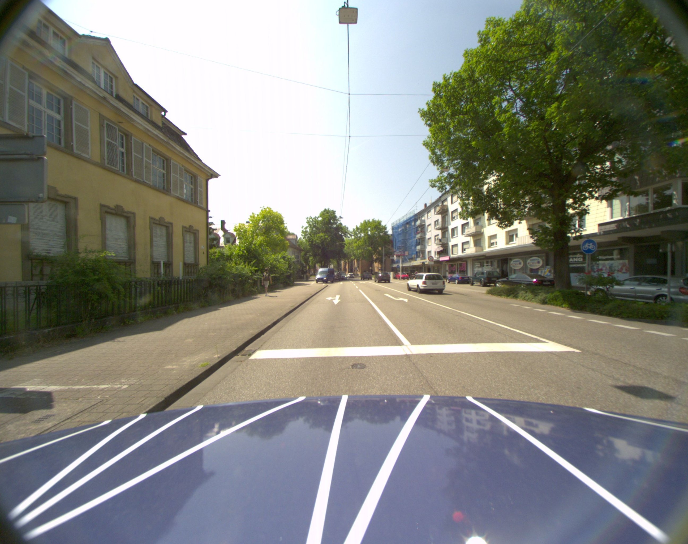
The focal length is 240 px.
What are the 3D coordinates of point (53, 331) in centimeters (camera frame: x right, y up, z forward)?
(-650, -127, 538)

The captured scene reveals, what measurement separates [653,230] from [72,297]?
22523mm

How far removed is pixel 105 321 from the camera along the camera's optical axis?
654 cm

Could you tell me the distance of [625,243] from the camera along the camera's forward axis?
1415cm

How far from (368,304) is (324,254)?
139 feet

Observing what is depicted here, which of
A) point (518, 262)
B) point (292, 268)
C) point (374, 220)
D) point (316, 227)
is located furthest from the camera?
point (374, 220)

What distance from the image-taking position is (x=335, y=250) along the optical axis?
6128 centimetres

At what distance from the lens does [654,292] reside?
1065cm

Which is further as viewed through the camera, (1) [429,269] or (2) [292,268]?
(1) [429,269]

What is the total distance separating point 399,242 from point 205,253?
55267mm

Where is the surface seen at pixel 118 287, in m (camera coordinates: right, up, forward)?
(-6.32, -0.35, 6.74)

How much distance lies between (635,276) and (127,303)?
80.9ft

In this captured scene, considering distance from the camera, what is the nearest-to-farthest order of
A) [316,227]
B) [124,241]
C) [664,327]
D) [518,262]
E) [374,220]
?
[664,327]
[124,241]
[518,262]
[316,227]
[374,220]

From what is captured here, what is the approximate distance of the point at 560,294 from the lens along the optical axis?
35.3 feet

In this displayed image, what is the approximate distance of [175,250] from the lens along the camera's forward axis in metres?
14.2

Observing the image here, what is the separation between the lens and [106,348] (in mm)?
5397

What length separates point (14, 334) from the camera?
5069mm

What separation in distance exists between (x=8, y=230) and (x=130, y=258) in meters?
8.77

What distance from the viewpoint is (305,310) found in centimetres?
1115

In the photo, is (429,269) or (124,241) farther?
(429,269)

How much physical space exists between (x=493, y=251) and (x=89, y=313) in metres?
33.6

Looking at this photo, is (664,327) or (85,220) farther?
(85,220)

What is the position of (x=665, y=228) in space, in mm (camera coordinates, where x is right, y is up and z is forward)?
(15030, 2163, 11363)
